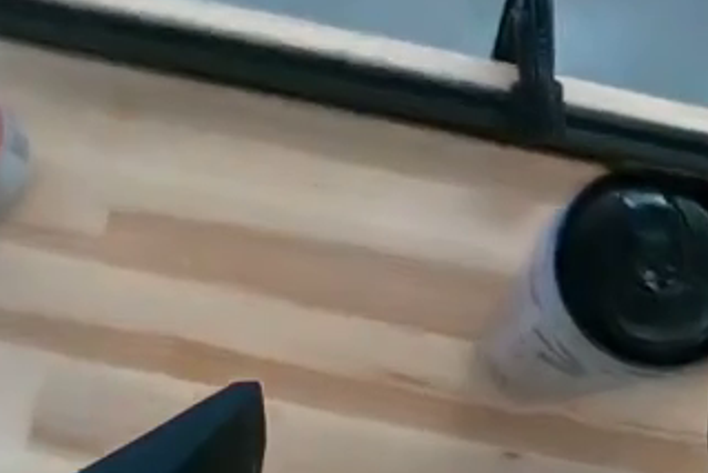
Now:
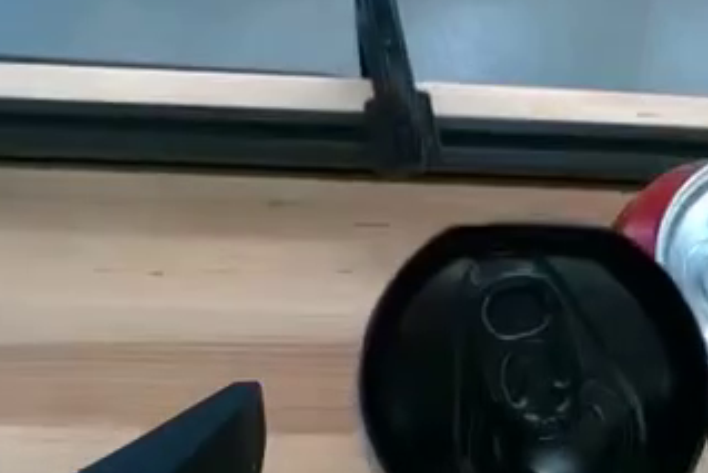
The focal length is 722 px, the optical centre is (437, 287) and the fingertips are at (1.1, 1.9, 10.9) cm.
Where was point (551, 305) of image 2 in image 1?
[675, 227]
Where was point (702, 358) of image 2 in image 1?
out of view
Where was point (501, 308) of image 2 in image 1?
[646, 221]
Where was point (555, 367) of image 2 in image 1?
[671, 261]
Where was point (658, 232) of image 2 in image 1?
out of view
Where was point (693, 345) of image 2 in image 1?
out of view
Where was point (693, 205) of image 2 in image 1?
out of view
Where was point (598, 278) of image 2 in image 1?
[702, 210]
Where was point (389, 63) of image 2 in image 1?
[540, 56]
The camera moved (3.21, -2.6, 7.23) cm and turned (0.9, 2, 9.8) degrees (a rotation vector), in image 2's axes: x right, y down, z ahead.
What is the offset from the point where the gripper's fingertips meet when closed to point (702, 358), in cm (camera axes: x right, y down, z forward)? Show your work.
Match in image 1: out of view, so can't triangulate
Estimated depth ≈ 11.0 cm
Right of the camera = (x - centre x) * depth / focal length = (702 - 437) * 11.0 / 722 = 4.0 cm
Down from the camera = (y - centre y) * depth / focal length = (358 - 287) * 11.0 / 722 = 1.1 cm
Offset = (right, down, depth) - fingertips = (4.0, 1.1, 11.0) - (1.1, 1.9, 10.9) = (2.9, -0.8, 0.1) cm
Would closing now pinch that exact spot? maybe
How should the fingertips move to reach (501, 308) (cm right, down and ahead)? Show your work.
Match in image 1: (646, 221)
Lens distortion: small
Corrected for the turn = (646, 221) rotated by (-0.9, -2, -9.8) degrees = (606, 201)
Disparity in y = 201 - 308 = -107 px
Pixels from centre = 201 - 287 = -86 px
Depth = (focal length * move down - pixels from centre * move ahead) / disparity = (722 * (-2.6) - (-86) * 7.23) / (-107) = (-1877.2 - (-621.78)) / (-107) = -1255.42 / (-107) = 11.7 cm
Right of the camera = (x - centre x) * depth / focal length = (501 - 437) * 11.7 / 722 = 1.0 cm
Down from the camera = (y - centre y) * depth / focal length = (308 - 287) * 11.7 / 722 = 0.3 cm
Offset = (right, down, depth) - fingertips = (1.0, 0.3, 11.7) - (1.1, 1.9, 10.9) = (-0.1, -1.6, 0.8) cm
Would closing now pinch that exact spot? maybe
